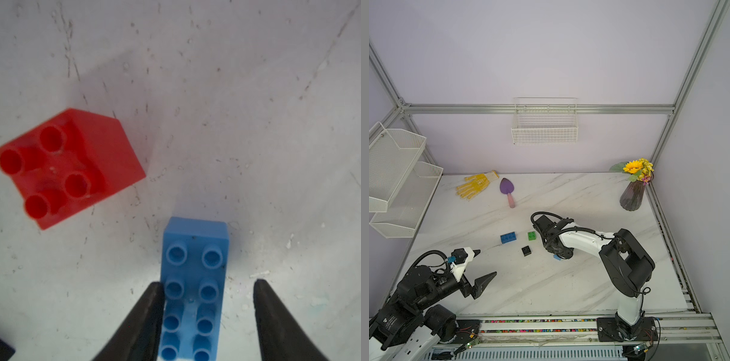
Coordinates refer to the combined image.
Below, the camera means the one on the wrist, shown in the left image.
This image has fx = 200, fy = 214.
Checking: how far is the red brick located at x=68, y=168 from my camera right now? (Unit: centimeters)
approx. 8.0 cm
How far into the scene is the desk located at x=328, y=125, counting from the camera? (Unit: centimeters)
approx. 9.7 cm
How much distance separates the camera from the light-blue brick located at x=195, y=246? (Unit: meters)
approx. 0.097 m
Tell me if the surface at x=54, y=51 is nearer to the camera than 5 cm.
no
